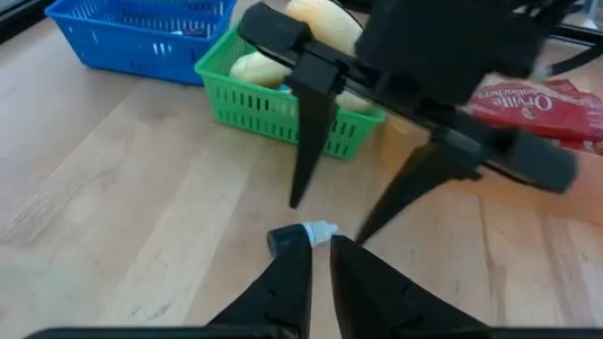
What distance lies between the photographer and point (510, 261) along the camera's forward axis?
269 millimetres

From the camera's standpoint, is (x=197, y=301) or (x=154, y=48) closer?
(x=197, y=301)

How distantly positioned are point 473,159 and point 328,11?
170 mm

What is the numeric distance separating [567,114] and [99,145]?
0.401 metres

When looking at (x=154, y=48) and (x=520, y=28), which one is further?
(x=154, y=48)

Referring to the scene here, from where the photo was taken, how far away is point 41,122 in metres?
0.298

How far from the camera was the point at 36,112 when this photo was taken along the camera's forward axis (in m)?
0.305

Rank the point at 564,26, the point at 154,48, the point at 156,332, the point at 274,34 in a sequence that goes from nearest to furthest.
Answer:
the point at 156,332 → the point at 274,34 → the point at 154,48 → the point at 564,26

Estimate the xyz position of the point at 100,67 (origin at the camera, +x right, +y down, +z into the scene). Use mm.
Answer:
(-198, -101, 352)

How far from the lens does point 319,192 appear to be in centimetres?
28.8

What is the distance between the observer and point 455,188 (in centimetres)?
31.2

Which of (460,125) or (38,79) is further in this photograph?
(38,79)

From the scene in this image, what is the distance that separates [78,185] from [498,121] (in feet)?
1.129

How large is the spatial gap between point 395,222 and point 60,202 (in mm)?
244

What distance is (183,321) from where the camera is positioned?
206 millimetres

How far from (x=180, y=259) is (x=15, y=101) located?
22.5cm

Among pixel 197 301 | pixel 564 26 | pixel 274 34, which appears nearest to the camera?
pixel 274 34

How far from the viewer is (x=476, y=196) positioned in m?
0.309

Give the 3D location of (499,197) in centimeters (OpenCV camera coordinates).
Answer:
(16.6, 2.4, 31.2)

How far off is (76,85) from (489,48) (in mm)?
349

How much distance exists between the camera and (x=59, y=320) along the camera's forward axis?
0.196 m

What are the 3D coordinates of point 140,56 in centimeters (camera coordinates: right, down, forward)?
(-15.0, -10.5, 33.5)

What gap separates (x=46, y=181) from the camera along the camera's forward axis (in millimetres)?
258
